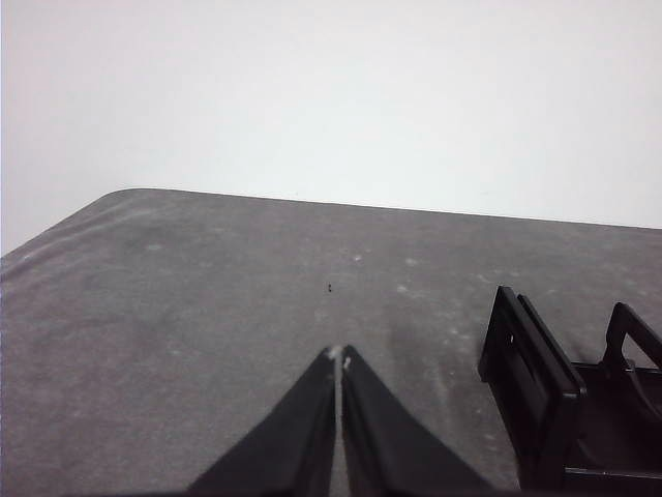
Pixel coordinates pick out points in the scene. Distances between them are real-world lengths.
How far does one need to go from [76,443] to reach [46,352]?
0.11m

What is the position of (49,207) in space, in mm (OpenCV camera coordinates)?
(-474, -68, 773)

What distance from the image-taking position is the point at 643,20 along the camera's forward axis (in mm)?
621

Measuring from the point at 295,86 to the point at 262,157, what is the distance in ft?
0.39

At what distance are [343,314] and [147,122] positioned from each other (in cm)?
46.7

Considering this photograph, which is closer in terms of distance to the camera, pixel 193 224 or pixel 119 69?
pixel 193 224

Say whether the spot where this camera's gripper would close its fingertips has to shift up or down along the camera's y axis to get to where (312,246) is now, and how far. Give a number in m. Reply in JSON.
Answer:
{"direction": "up", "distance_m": 0.032}

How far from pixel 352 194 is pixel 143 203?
0.31 m

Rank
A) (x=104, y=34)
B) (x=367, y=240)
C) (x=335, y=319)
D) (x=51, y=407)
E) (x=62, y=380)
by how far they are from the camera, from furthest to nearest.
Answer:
(x=104, y=34)
(x=367, y=240)
(x=335, y=319)
(x=62, y=380)
(x=51, y=407)

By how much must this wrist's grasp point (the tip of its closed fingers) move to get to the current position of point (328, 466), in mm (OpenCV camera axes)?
(-3, 20, -16)

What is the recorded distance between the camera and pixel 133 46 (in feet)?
2.19

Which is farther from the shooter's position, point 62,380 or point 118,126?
point 118,126

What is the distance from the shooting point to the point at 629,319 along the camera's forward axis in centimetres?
32.3

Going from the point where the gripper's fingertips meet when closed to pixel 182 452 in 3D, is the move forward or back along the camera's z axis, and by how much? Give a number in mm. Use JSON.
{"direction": "forward", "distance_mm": 162}

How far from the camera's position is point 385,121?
69.1cm

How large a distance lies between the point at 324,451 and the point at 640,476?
0.849 ft

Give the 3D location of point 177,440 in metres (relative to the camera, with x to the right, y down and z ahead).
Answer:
(-0.100, 0.119, 0.294)

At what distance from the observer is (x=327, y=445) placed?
4.03 inches

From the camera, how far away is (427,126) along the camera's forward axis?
27.20 inches

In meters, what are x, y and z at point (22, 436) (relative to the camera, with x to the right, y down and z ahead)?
(-0.195, 0.115, 0.289)

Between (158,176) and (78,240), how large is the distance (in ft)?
0.69

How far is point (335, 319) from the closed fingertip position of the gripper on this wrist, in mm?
316

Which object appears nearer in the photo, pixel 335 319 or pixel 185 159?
pixel 335 319

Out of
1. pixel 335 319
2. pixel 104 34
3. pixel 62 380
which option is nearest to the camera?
pixel 62 380

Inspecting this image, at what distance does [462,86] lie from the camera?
66.7cm

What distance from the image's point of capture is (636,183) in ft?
2.33

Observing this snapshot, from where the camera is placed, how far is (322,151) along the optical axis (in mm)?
713
